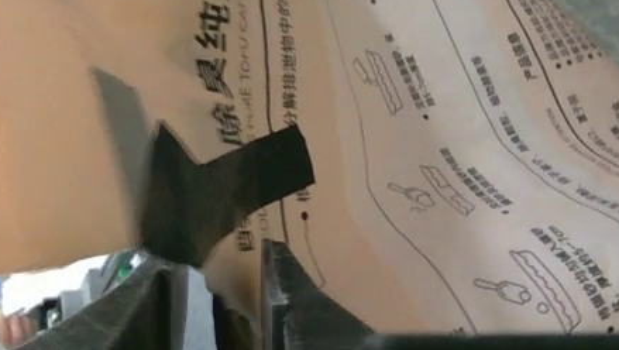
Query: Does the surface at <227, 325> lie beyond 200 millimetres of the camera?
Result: no
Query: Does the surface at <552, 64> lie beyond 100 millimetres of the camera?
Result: yes
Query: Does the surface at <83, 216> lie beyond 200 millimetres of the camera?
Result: no
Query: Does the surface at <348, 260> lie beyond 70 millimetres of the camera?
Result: yes
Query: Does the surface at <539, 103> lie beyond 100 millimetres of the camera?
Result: yes
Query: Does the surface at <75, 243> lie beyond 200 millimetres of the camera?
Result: no
